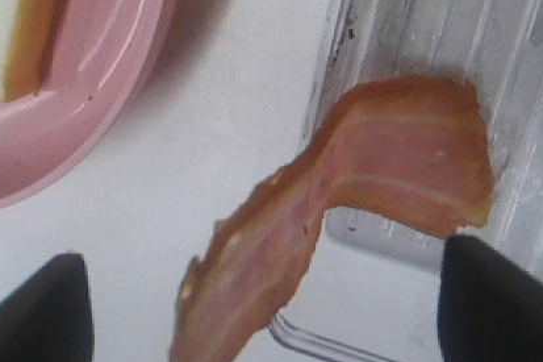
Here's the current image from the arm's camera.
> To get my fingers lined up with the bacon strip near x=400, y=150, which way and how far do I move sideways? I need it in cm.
4.4 cm right
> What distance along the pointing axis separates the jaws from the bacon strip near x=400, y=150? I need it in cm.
Approx. 7.3 cm
